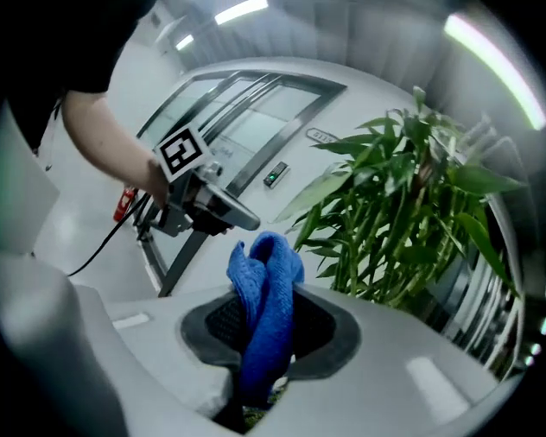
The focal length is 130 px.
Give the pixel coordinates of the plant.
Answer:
[403,223]

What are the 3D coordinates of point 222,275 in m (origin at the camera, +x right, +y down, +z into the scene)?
(-0.330, 0.369, 0.784)

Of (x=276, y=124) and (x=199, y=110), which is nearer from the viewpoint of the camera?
(x=276, y=124)

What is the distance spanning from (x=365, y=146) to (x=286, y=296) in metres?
0.352

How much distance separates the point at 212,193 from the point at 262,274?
13.1 cm

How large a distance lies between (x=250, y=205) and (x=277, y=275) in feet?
2.496

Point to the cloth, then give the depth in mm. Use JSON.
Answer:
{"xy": [263, 307], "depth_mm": 81}

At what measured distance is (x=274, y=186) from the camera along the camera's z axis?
2.649 feet

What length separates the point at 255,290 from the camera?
81 mm

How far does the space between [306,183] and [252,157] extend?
0.474 metres

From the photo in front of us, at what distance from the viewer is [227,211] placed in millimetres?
179

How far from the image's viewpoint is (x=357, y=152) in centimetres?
26.7

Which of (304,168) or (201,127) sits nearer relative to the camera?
(304,168)

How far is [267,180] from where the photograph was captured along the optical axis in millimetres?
799

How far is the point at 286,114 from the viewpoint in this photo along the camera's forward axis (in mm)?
1004

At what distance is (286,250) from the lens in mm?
102

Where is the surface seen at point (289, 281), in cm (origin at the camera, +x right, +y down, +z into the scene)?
(1.2, 4.5, 8.7)

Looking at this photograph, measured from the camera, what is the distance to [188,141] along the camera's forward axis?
5.48 inches

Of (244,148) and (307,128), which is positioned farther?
(244,148)
